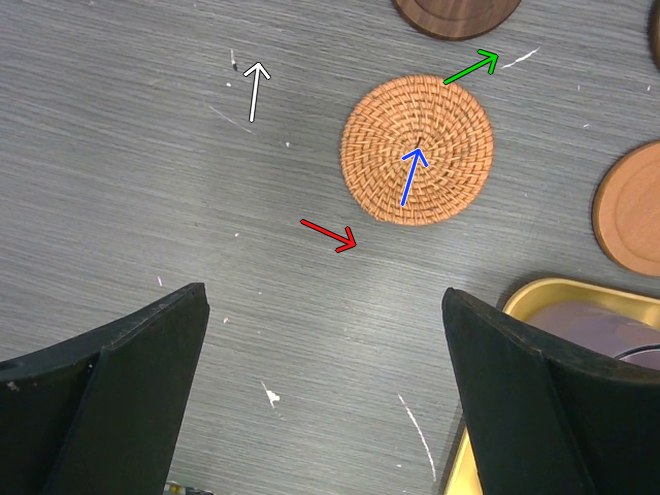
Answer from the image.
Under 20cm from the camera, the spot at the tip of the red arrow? no
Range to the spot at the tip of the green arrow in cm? 25.6cm
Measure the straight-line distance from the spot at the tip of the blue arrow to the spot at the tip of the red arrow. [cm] 7.7cm
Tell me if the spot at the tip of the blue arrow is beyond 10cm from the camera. yes
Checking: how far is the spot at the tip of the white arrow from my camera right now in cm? 26.6cm
